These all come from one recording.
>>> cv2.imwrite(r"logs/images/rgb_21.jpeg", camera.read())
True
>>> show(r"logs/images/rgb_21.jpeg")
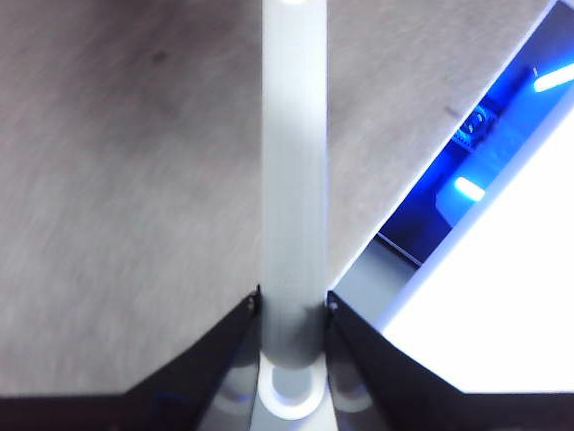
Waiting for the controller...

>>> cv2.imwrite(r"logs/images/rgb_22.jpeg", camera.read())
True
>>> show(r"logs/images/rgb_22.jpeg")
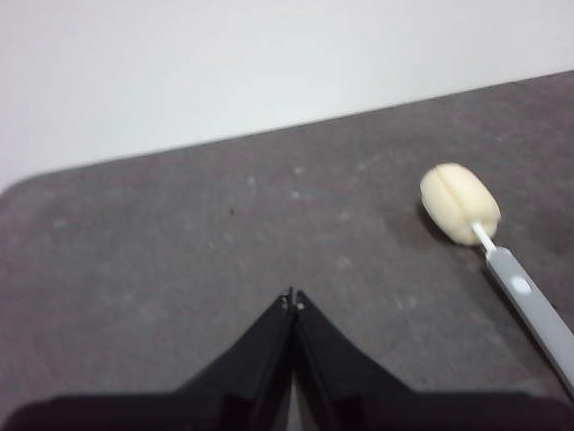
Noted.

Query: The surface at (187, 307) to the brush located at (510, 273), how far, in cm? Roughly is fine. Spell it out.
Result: Twenty-five centimetres.
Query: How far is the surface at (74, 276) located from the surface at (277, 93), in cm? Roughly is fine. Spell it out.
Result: Forty-one centimetres.
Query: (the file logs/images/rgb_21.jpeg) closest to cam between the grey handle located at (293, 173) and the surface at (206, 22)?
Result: The grey handle located at (293, 173).
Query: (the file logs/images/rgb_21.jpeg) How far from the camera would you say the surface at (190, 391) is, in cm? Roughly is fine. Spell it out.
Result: Eight centimetres.
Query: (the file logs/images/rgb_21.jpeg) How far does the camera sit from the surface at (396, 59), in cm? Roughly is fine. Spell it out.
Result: Twenty-four centimetres.
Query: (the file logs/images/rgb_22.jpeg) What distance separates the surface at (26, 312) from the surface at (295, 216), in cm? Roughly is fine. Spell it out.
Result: Twenty-six centimetres.
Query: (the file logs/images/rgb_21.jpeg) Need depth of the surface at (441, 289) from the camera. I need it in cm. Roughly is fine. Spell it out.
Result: Twenty-six centimetres.
